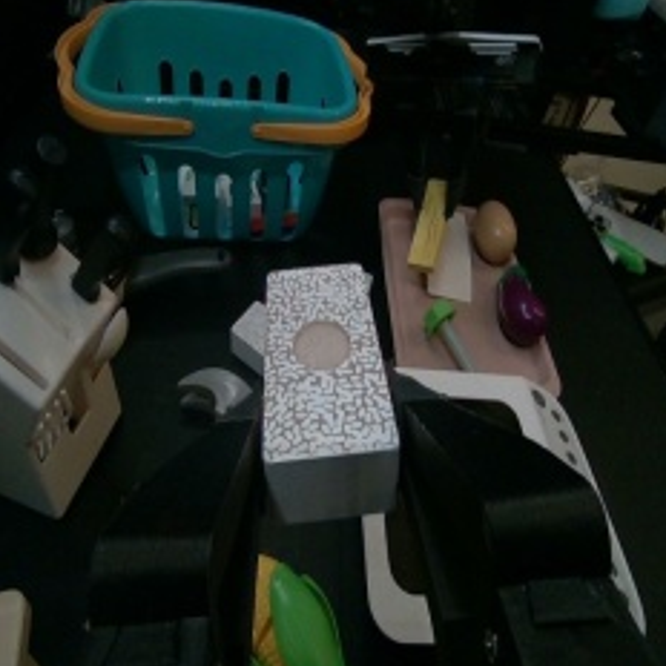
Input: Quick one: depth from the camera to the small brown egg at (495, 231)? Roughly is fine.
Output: Approximately 0.49 m
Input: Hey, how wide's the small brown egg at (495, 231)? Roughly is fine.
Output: Approximately 0.04 m
